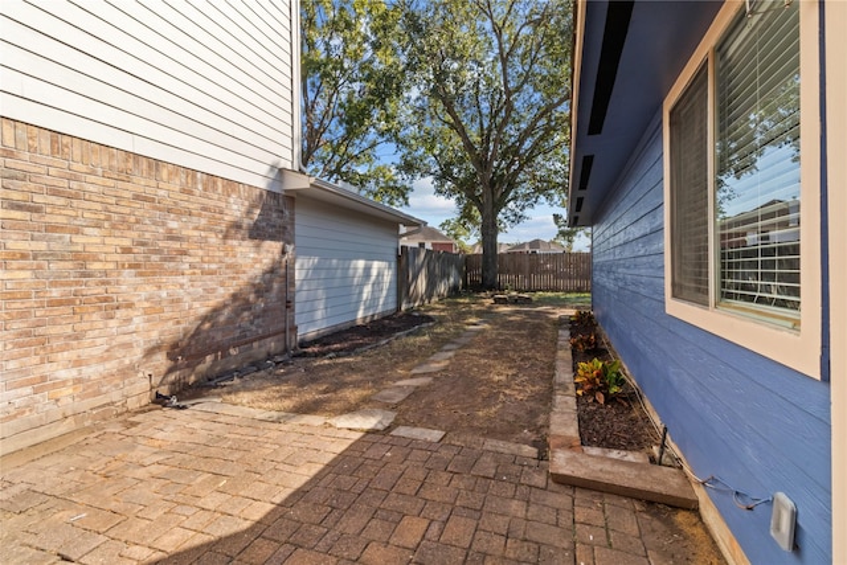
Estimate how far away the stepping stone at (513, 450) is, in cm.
280.7
